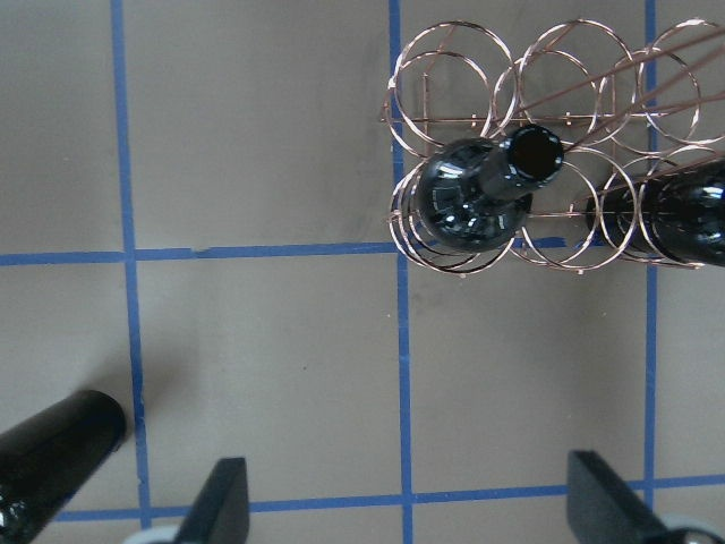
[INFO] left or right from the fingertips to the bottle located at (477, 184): right
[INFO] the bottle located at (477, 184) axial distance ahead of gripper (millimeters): 131
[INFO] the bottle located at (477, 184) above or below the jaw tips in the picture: above
